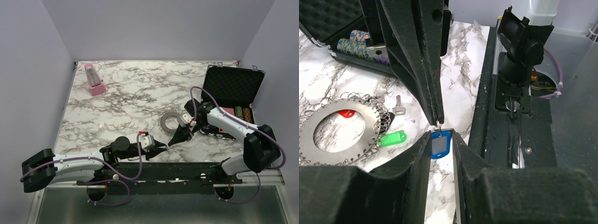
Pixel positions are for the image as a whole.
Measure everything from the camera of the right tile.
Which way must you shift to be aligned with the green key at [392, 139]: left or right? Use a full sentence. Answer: Relative to the end effector, the green key at [392, 139] falls on the left.
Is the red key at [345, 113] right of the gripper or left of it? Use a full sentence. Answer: Aligning the TCP with the red key at [345, 113] requires a shift to the left.
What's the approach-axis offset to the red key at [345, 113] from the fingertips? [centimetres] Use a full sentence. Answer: Looking down the gripper's axis, the fingertips are behind the red key at [345, 113] by 14.2 centimetres.
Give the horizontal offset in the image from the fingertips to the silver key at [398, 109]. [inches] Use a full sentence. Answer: The lateral move that lines the hand up with the silver key at [398, 109] is 3.7 inches to the left.
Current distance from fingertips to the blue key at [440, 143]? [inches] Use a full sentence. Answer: The straight-line distance between the gripper tips and the blue key at [440, 143] is 0.6 inches.
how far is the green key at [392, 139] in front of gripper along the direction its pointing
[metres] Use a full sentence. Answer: Depth-wise, along the approach, the green key at [392, 139] lies in front of the fingers by 0.087 metres.
